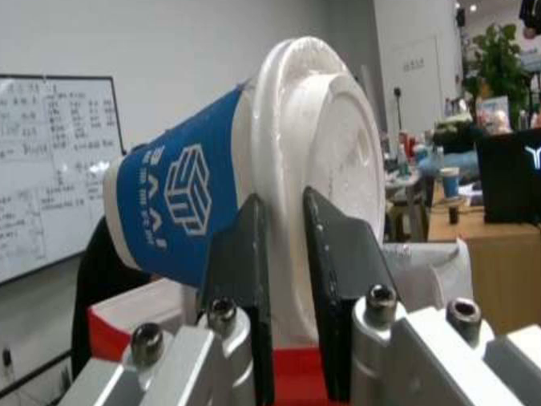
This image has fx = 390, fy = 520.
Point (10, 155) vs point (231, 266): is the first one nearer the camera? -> No
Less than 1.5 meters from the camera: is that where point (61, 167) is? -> No
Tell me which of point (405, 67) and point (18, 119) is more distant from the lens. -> Point (405, 67)
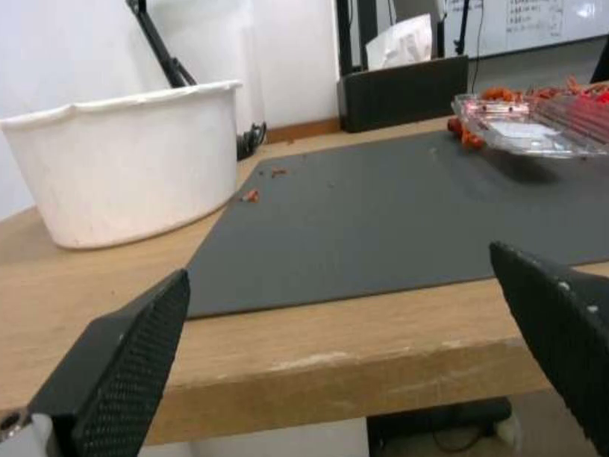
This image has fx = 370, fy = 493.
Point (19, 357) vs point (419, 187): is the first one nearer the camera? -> Yes
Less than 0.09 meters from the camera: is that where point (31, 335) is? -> No
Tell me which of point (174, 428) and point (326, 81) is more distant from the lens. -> Point (326, 81)
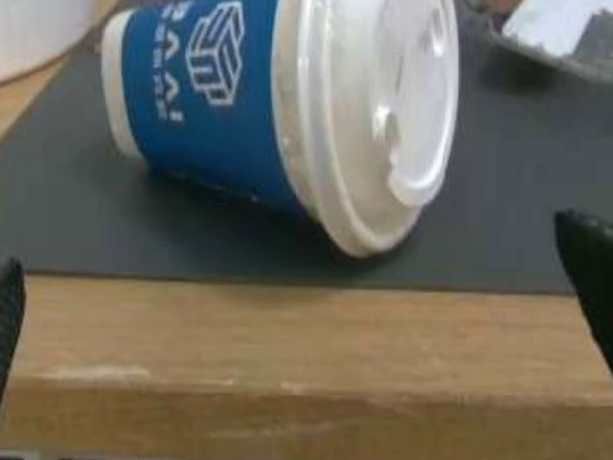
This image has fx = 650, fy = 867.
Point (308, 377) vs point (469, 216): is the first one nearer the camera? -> Yes
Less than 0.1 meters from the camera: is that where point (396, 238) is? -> No
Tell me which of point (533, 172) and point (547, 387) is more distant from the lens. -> Point (533, 172)
